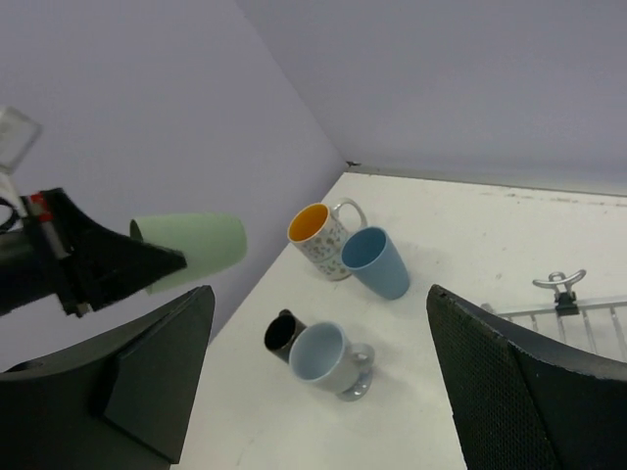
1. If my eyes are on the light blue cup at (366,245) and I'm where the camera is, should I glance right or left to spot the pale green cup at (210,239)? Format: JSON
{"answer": "left"}
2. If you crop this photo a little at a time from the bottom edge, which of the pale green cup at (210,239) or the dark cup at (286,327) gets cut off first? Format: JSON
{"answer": "the dark cup"}
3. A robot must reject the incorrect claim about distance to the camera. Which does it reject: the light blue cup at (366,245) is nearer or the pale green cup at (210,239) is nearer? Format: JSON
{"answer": "the light blue cup is nearer"}
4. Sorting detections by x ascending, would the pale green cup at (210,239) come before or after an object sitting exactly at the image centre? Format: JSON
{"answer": "before"}
